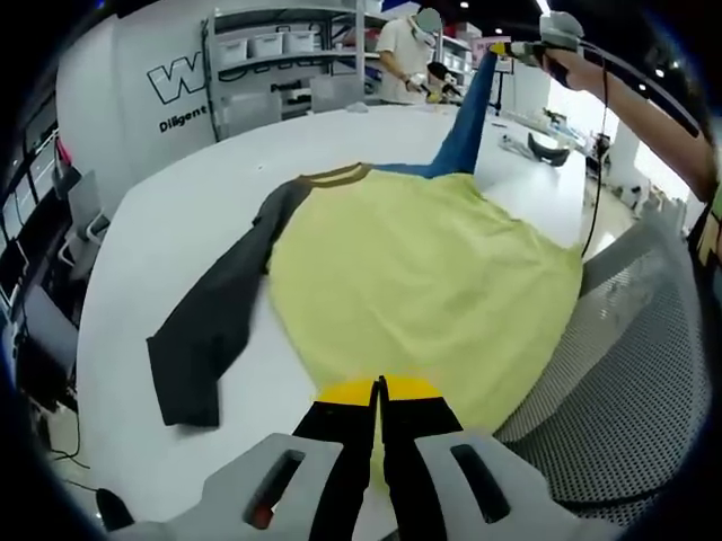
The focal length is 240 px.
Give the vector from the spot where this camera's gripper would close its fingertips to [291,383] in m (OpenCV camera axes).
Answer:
(-0.056, 0.037, 0.040)

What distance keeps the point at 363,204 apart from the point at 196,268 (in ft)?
0.807

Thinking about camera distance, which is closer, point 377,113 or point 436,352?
point 436,352

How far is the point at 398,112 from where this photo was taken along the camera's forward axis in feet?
3.358

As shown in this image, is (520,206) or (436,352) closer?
(436,352)

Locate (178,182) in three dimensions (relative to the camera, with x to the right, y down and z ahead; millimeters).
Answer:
(-537, -252, 492)

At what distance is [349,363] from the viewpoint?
177mm

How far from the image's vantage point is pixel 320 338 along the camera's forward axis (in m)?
0.192

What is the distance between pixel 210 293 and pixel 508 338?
0.300m

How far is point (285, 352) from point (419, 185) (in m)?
0.321

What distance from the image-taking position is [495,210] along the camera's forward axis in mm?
331

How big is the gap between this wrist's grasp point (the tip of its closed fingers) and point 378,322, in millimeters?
79

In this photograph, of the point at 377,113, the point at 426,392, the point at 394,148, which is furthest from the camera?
the point at 377,113

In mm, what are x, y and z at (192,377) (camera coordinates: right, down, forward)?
(-150, 91, 150)

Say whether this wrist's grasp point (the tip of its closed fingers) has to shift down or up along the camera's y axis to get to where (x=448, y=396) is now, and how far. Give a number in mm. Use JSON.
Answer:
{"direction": "down", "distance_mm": 44}

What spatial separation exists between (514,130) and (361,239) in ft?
4.610

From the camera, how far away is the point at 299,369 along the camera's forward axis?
174 millimetres

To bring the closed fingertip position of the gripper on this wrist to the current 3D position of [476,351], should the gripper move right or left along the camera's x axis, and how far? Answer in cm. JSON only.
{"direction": "right", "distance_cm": 9.5}

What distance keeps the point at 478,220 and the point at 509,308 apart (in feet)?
0.478

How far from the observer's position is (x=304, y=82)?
7.088 ft

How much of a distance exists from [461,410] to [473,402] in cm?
1.1

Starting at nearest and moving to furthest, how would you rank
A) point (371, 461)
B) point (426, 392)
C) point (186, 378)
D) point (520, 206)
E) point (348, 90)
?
1. point (426, 392)
2. point (371, 461)
3. point (186, 378)
4. point (520, 206)
5. point (348, 90)

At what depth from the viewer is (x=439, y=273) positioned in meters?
0.240

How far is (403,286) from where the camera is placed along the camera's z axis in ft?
0.750

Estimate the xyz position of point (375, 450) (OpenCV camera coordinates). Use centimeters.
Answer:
(0.5, 12.2, 12.9)

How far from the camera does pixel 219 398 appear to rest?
14.9 cm
